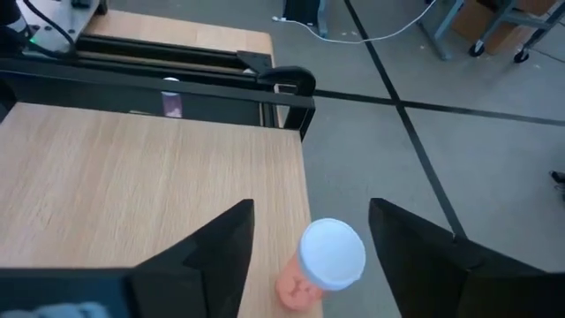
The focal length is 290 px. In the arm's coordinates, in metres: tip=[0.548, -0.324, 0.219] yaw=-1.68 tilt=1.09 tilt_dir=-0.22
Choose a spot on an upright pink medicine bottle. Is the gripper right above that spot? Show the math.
Upright pink medicine bottle: at (328, 256)
Where the gripper would land: (280, 263)
Offset right in the picture ~ 0.009 m
Offset up in the picture ~ -0.013 m, ignoring height (the point only appears above the landing spot because of the viewpoint)
Picture right, in the arm's axes = (cos(yaw), sin(yaw)) = (cos(-1.68), sin(-1.68)) = (-0.109, -0.994)
Picture up, in the arm's axes = (-sin(yaw), cos(yaw)) = (0.994, -0.109)
Move = offset right * picture right + offset up * picture up = 0.009 * (-0.109, -0.994) + (-0.013) * (0.994, -0.109) = (-0.014, -0.008) m
Target = tip + move = (0.548, -0.324) + (-0.014, -0.008) = (0.534, -0.332) m
Length of the move = sqrt((-0.014)**2 + (-0.008)**2) = 0.016 m
Lined up (within 0.02 m)? 0.016 < 0.02, so yes
